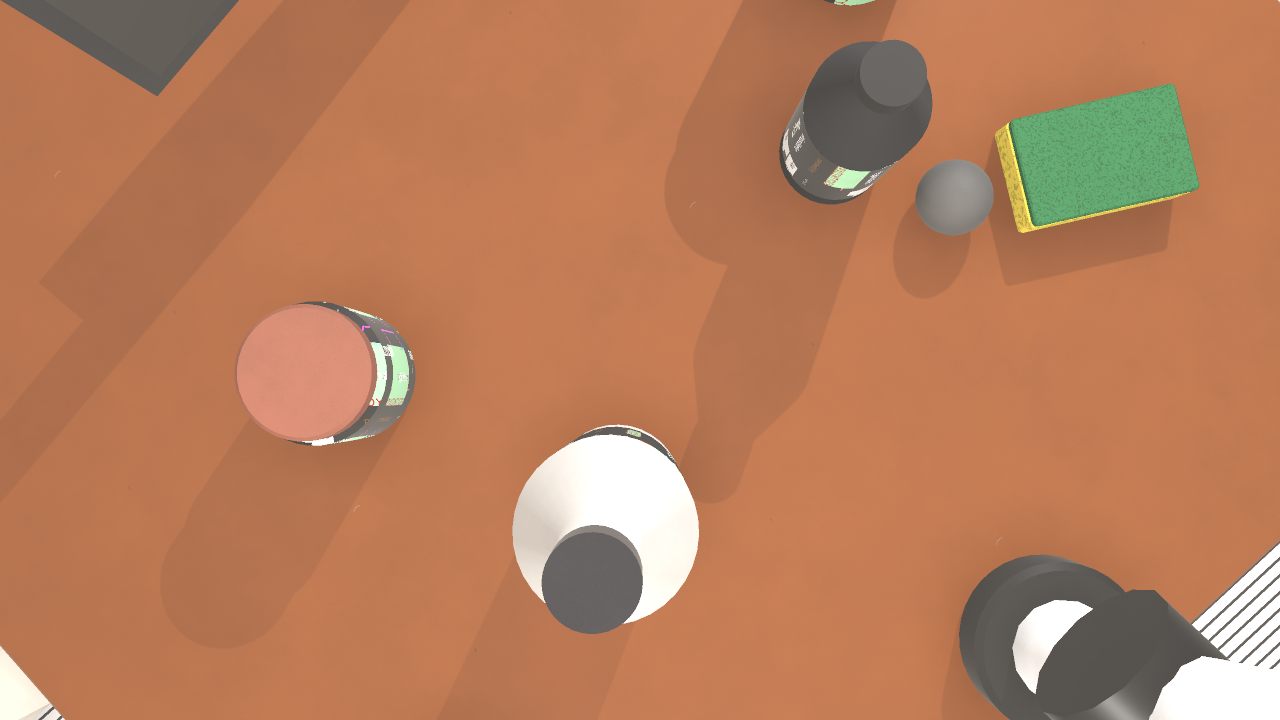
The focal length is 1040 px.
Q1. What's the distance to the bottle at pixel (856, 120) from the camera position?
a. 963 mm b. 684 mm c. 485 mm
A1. c. 485 mm

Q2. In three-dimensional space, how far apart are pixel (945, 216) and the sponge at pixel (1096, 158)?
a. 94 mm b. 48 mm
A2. a. 94 mm

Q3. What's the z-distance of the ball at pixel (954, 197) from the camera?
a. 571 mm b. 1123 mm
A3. a. 571 mm

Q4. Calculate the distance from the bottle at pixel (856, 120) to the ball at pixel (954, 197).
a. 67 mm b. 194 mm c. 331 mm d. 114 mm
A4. d. 114 mm

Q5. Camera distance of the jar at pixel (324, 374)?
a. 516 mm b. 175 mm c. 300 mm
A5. a. 516 mm

